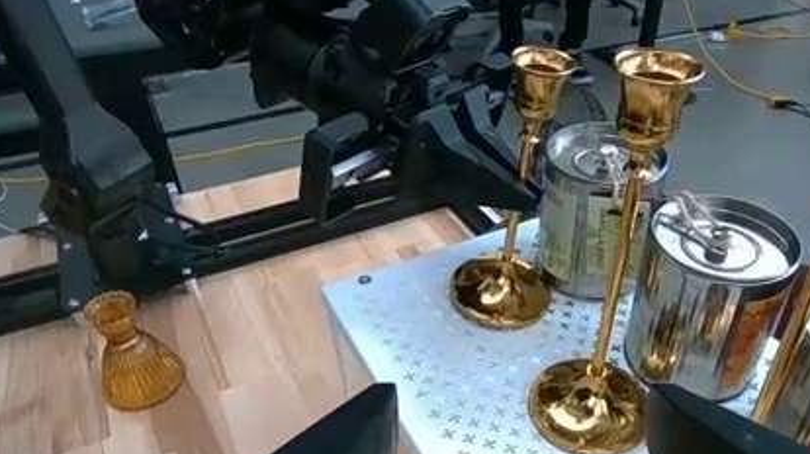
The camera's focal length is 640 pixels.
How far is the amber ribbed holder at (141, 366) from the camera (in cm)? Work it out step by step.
Real size ≈ 10.0 cm
Edge pixels: (87, 306), (160, 402)
Size in pixels = √((160 - 87)² + (402 - 306)²) = 121 px
Depth = focal length × real size / size in pixels = 640 × 10.0 / 121 = 52.9 cm
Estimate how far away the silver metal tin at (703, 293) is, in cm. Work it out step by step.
Real size ≈ 7.2 cm
Edge pixels: (638, 275), (779, 314)
Size in pixels = √((779 - 638)² + (314 - 275)²) = 146 px
Depth = focal length × real size / size in pixels = 640 × 7.2 / 146 = 31.6 cm
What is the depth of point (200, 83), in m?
3.22
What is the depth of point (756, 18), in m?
3.85
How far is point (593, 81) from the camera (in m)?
3.10
